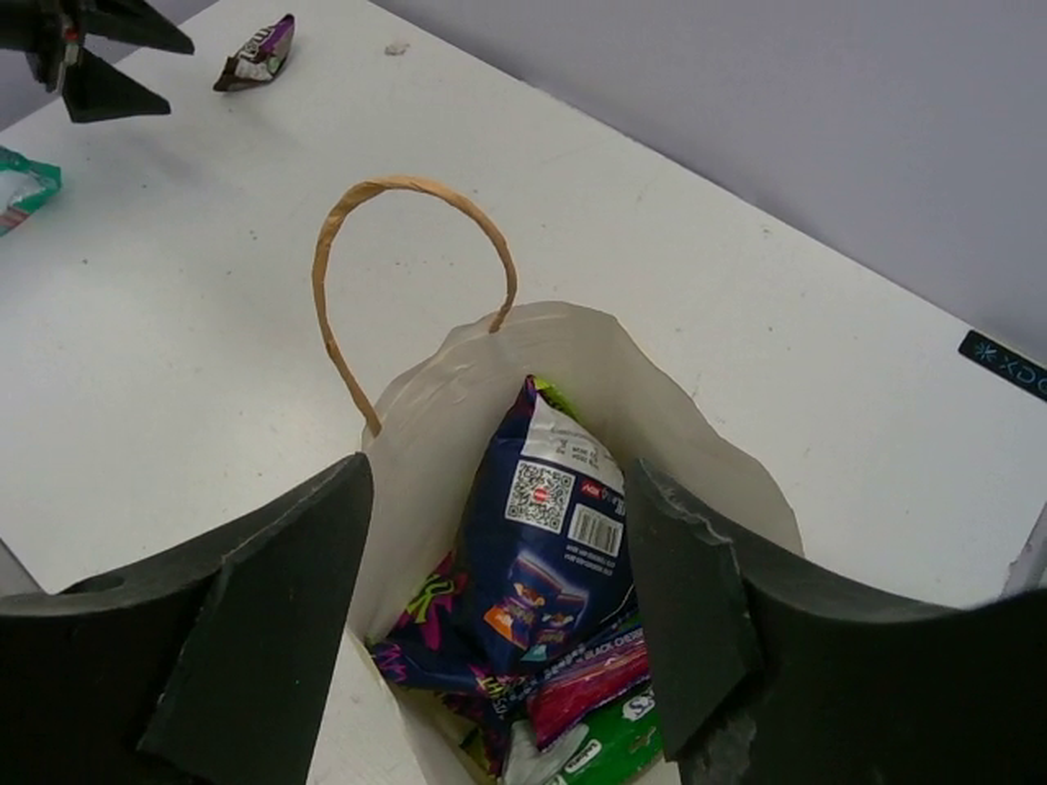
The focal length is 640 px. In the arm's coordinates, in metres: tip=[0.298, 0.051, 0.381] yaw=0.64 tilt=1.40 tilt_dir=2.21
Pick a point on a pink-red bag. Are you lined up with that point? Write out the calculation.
Pink-red bag: at (581, 677)
Where the gripper would land if it went straight down: (514, 628)
Gap right in the image ≈ 0.037 m
Gap up in the image ≈ -0.017 m
Image right, in the arm's axes = (cos(yaw), sin(yaw)) = (cos(0.64), sin(0.64)) = (0.802, 0.597)
Image up, in the arm's axes = (-sin(yaw), cos(yaw)) = (-0.597, 0.802)
Move = gap right × image right + gap up × image up = 0.037 × (0.802, 0.597) + (-0.017) × (-0.597, 0.802) = (0.040, 0.008) m
Goal = tip + move = (0.298, 0.051) + (0.040, 0.008) = (0.338, 0.059) m
Distance to move = √(0.040² + 0.008²) = 0.041 m
Lined up (within 0.02 m)? 0.041 ≥ 0.02, so no
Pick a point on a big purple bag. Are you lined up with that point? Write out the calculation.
Big purple bag: at (540, 542)
Where the gripper would land if it went straight down: (514, 628)
Gap right in the image ≈ 0.013 m
Gap up in the image ≈ 0.041 m
Image right, in the arm's axes = (cos(yaw), sin(yaw)) = (cos(0.64), sin(0.64)) = (0.802, 0.597)
Image up, in the arm's axes = (-sin(yaw), cos(yaw)) = (-0.597, 0.802)
Move = gap right × image right + gap up × image up = 0.013 × (0.802, 0.597) + 0.041 × (-0.597, 0.802) = (-0.014, 0.041) m
Goal = tip + move = (0.298, 0.051) + (-0.014, 0.041) = (0.284, 0.092) m
Distance to move = √((-0.014)² + 0.041²) = 0.043 m
Lined up (within 0.02 m)? 0.043 ≥ 0.02, so no
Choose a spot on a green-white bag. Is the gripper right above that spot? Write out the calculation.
Green-white bag: at (606, 744)
Where the gripper would land if it went straight down: (514, 628)
Gap right in the image ≈ 0.050 m
Gap up in the image ≈ -0.051 m
Image right, in the arm's axes = (cos(yaw), sin(yaw)) = (cos(0.64), sin(0.64)) = (0.802, 0.597)
Image up, in the arm's axes = (-sin(yaw), cos(yaw)) = (-0.597, 0.802)
Move = gap right × image right + gap up × image up = 0.050 × (0.802, 0.597) + (-0.051) × (-0.597, 0.802) = (0.071, -0.011) m
Goal = tip + move = (0.298, 0.051) + (0.071, -0.011) = (0.369, 0.040) m
Distance to move = √(0.071² + (-0.011)²) = 0.072 m
Lined up (within 0.02 m)? 0.072 ≥ 0.02, so no
